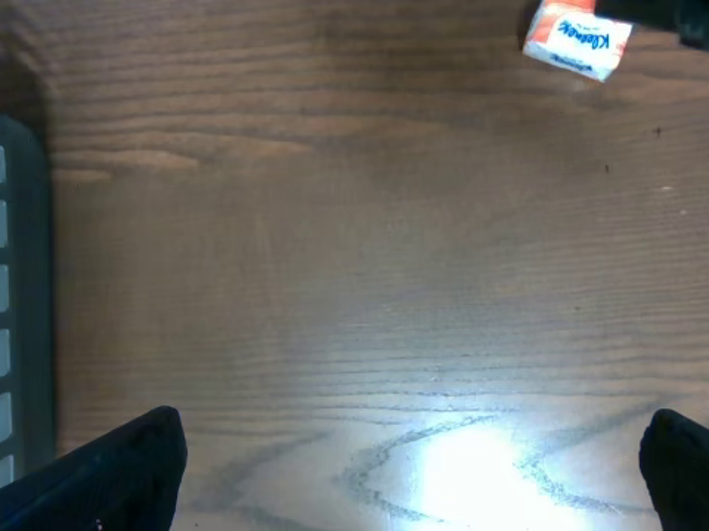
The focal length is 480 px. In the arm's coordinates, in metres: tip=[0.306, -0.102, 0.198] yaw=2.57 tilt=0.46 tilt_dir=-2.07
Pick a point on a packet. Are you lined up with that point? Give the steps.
Packet: at (575, 39)
Spot straight below the gripper: (421, 320)
Gap right in the image ≈ 0.085 m
Gap up in the image ≈ 0.162 m
Image right, in the arm's axes = (cos(yaw), sin(yaw)) = (cos(2.57), sin(2.57)) = (-0.841, 0.541)
Image up, in the arm's axes = (-sin(yaw), cos(yaw)) = (-0.541, -0.841)
Move = gap right × image right + gap up × image up = 0.085 × (-0.841, 0.541) + 0.162 × (-0.541, -0.841) = (-0.159, -0.090) m
Target = tip + move = (0.306, -0.102) + (-0.159, -0.090) = (0.147, -0.192) m
Length of the move = √((-0.159)² + (-0.090)²) = 0.183 m
Lined up (within 0.02 m)? 0.183 ≥ 0.02, so no
